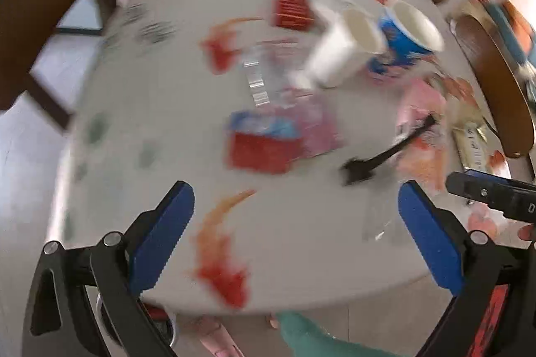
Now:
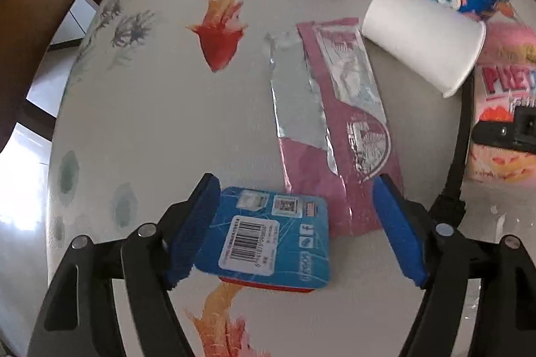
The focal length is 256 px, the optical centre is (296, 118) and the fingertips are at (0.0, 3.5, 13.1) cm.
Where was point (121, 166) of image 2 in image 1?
[146, 126]
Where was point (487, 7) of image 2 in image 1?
[407, 62]
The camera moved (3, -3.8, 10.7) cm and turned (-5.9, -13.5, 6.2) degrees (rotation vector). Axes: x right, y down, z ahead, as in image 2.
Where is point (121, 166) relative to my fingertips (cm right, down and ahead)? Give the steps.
Match in image 1: (146, 126)
Lens distortion: too large to triangulate
Depth ≈ 15.0 cm
Right of the camera ≈ -12.5 cm
Down from the camera ≈ 3.4 cm
From the fingertips = (right, down, depth) − fingertips = (-12.5, 3.4, 15.0) − (0.0, 3.5, 13.1) = (-12.5, -0.1, 1.9) cm
Between the fingers? no
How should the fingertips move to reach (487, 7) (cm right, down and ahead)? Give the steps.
Match in image 1: (407, 62)
Lens distortion: too large to triangulate
Depth ≈ 15.1 cm
Right of the camera ≈ 15.7 cm
Down from the camera ≈ -9.1 cm
From the fingertips = (right, down, depth) − fingertips = (15.7, -9.1, 15.1) − (0.0, 3.5, 13.1) = (15.7, -12.6, 2.0) cm
Between the fingers? no
